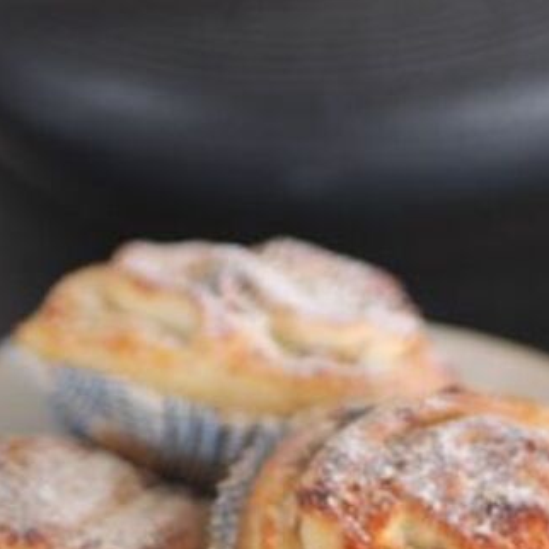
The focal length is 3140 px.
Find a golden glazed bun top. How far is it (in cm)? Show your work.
Position in the image: (239, 324)
Endpoints: (38, 311), (430, 341)
Apparent size = sqrt((430 - 38)^2 + (341 - 311)^2) = 393 px
Physical size: about 6.8 cm
Depth = focal length * physical size / apparent size = 3140 * 6.8 / 393 = 54.3 cm
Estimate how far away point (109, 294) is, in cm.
55.4
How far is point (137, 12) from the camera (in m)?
0.625
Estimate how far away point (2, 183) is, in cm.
68.2
